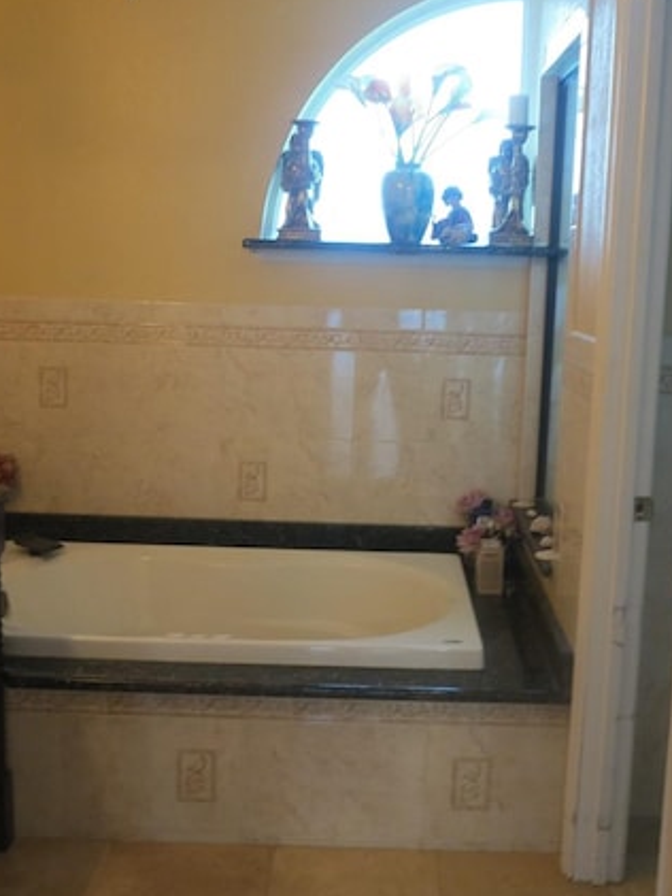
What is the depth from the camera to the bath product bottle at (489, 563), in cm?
328.9
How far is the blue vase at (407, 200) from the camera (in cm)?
336.9
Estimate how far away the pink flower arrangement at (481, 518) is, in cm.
343.8
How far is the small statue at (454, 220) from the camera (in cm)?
339.6
